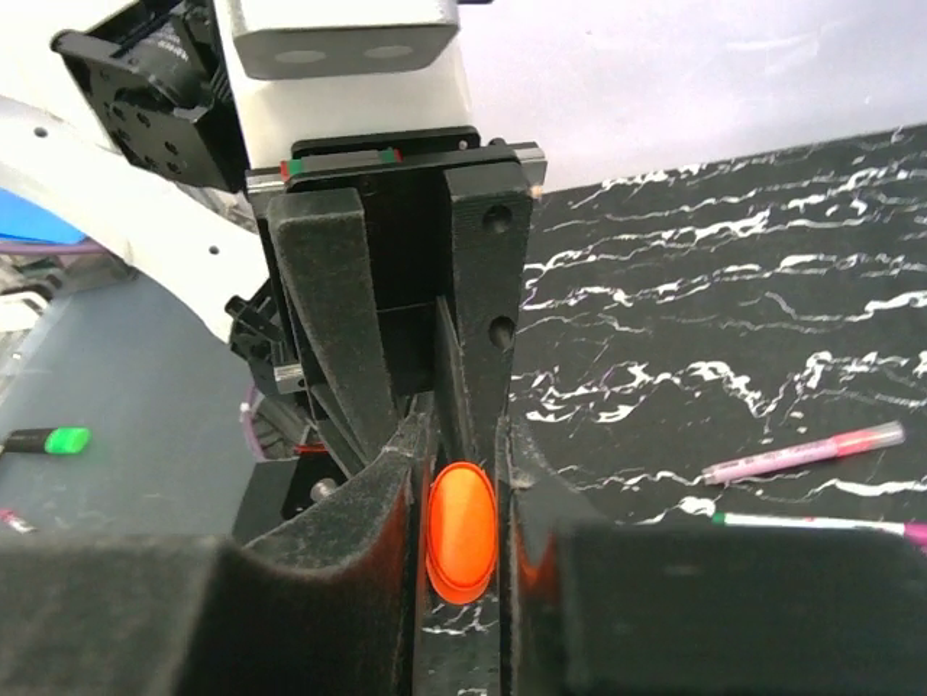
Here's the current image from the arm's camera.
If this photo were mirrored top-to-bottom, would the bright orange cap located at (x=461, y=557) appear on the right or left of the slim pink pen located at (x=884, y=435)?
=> left
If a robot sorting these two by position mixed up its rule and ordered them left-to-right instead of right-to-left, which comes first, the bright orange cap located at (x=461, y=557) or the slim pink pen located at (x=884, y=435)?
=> the bright orange cap
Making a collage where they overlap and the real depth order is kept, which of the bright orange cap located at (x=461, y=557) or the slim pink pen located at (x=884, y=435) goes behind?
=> the slim pink pen
